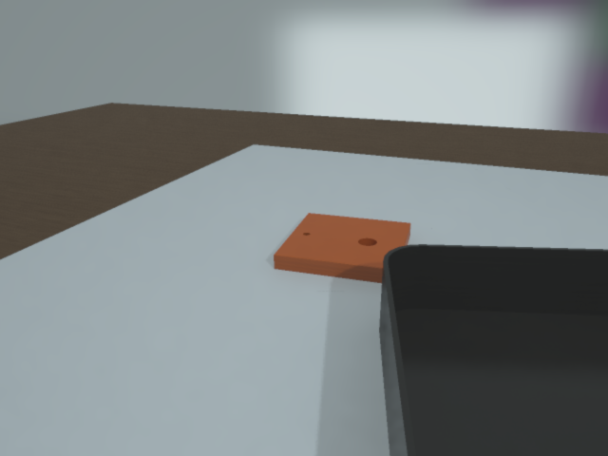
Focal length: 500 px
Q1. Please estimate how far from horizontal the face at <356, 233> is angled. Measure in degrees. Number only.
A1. 0

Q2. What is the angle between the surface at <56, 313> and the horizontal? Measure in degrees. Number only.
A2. 0

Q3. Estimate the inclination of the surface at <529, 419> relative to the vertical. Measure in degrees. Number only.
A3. 90

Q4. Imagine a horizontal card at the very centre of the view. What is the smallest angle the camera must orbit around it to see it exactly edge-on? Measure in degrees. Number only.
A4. 23

